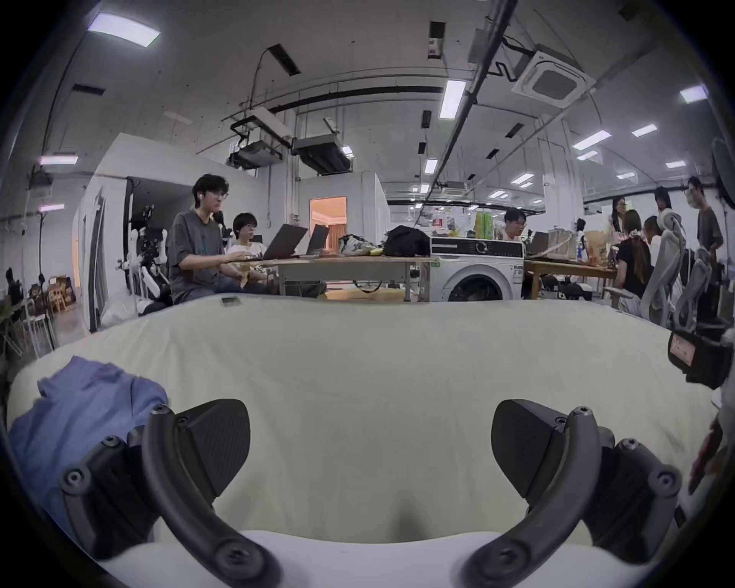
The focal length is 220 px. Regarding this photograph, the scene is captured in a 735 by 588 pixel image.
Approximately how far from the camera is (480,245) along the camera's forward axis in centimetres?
108.6

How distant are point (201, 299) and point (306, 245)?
220.00 inches

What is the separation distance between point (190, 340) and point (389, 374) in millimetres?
451

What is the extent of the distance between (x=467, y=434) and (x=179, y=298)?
1.459 metres

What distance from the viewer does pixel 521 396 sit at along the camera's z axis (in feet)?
0.752

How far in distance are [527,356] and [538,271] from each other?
104.7 centimetres

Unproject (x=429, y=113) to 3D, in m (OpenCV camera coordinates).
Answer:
(1.871, -5.513, 4.971)

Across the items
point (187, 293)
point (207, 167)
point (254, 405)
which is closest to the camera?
point (254, 405)

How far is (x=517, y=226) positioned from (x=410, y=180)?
716.6 cm

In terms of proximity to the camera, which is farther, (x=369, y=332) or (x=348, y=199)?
(x=348, y=199)

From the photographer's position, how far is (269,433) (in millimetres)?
187

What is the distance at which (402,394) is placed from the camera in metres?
0.270

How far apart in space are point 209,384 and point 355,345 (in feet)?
0.922

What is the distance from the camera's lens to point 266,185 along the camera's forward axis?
5.236m

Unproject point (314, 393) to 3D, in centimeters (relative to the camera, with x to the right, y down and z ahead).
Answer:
(-7.2, 13.3, 27.0)

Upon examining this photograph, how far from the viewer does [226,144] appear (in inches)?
159.44

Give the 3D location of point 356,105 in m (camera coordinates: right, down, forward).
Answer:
(-0.326, -5.312, 4.601)

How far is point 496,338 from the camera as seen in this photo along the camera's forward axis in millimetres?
438

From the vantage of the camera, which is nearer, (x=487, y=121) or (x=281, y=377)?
(x=281, y=377)

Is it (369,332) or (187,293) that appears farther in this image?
(187,293)

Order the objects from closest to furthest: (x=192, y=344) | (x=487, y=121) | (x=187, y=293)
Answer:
(x=192, y=344) < (x=187, y=293) < (x=487, y=121)

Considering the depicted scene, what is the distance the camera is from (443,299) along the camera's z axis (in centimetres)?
118.5

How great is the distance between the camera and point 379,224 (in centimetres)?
658.0
